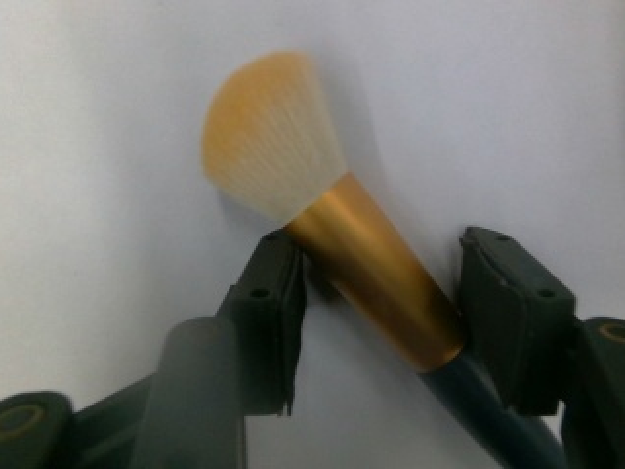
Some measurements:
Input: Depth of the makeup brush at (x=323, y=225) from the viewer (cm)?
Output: It's 8.2 centimetres away.
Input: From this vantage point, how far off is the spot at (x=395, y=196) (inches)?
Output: The camera is 4.1 inches from the spot at (x=395, y=196).
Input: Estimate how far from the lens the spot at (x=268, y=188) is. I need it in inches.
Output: Looks like 3.5 inches.
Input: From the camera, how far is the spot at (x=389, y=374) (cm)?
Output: About 11.0 centimetres.
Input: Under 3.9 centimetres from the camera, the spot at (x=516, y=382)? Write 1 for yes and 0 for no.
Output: 0
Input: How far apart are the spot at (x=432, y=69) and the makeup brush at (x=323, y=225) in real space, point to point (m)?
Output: About 0.049 metres, straight-line.
